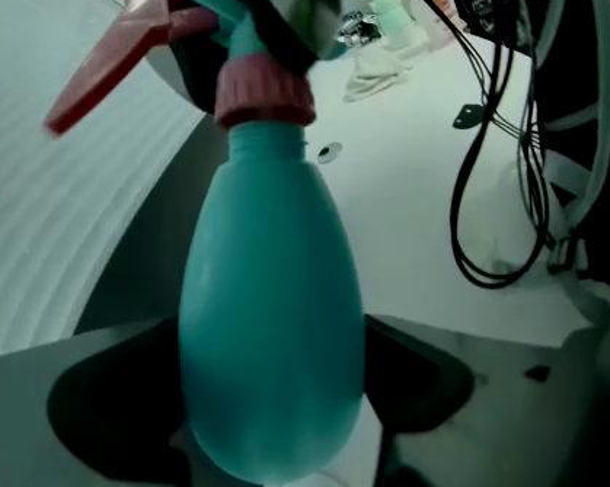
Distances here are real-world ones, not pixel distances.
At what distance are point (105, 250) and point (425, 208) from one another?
400 mm

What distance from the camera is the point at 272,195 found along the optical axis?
6.5 cm

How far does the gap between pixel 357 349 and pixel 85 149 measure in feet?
1.086

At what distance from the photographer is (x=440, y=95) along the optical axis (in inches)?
14.10

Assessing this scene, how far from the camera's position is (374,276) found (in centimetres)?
29.4

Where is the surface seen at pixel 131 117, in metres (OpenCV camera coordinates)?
(-0.258, -0.187, 0.233)

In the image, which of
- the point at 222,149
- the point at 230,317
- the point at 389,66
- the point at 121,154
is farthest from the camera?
the point at 389,66

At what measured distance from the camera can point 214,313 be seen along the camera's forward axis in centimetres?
6.2

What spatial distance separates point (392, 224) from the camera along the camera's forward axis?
31.4 centimetres

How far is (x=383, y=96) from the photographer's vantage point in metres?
0.463

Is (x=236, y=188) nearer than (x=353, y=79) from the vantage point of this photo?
Yes

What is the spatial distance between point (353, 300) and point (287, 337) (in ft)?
0.087

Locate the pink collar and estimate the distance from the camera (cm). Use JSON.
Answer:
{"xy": [265, 96], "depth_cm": 5.7}

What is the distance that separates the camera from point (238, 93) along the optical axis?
2.22 inches

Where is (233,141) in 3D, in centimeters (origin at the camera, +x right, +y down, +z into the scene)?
(-2.4, -3.5, 6.7)

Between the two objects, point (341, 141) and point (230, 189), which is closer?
point (230, 189)

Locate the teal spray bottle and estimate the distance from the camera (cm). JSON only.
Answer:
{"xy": [271, 320], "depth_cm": 6.2}

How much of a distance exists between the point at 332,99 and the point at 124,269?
704 mm

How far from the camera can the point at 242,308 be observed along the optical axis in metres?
0.061
